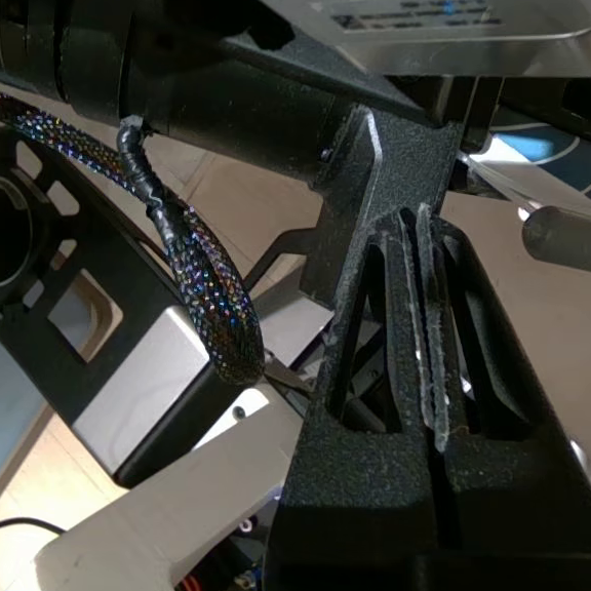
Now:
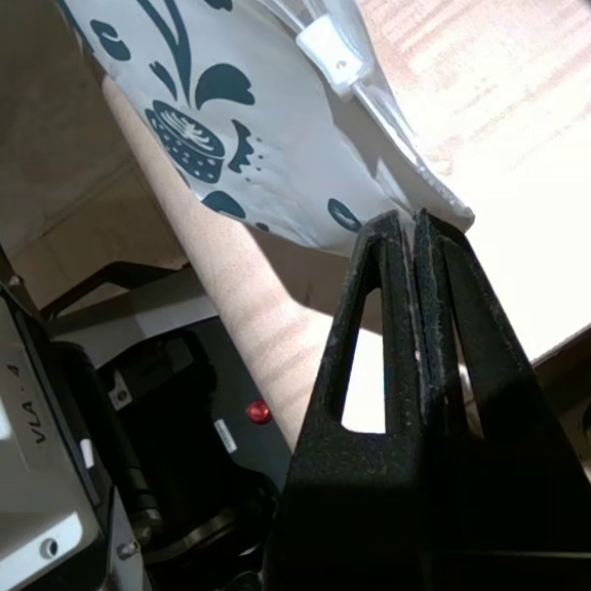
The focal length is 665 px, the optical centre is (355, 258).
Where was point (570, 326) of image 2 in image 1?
out of view
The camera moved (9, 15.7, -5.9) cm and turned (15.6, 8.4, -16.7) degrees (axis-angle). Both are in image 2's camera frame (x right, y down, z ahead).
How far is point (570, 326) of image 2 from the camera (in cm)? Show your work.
In image 1: out of view, so can't triangulate
Depth by eye: about 24.9 cm
